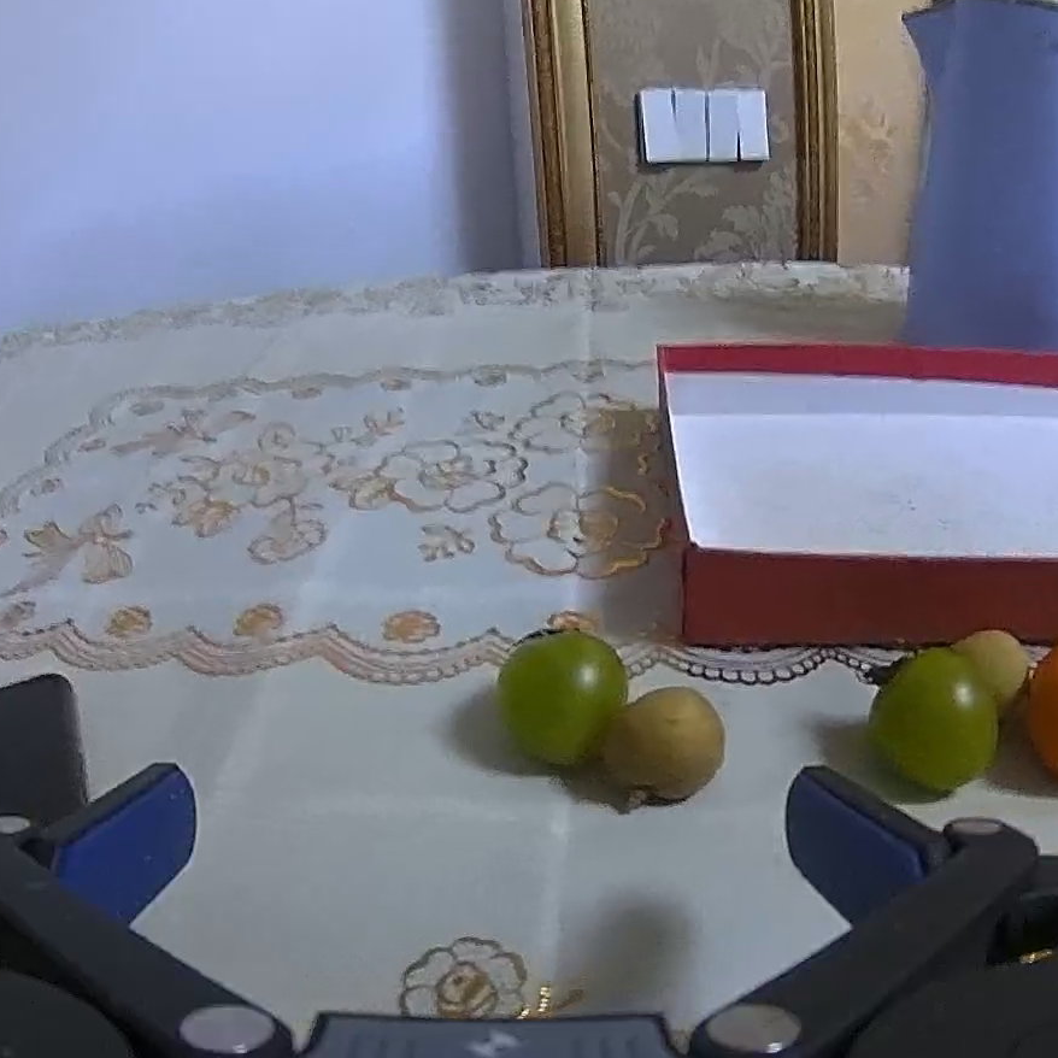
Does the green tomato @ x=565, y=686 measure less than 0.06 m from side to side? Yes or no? yes
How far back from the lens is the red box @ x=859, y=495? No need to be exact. approx. 34 cm
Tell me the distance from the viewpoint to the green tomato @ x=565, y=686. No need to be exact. approx. 22 cm
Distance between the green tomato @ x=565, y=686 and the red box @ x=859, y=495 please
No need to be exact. approx. 18 cm
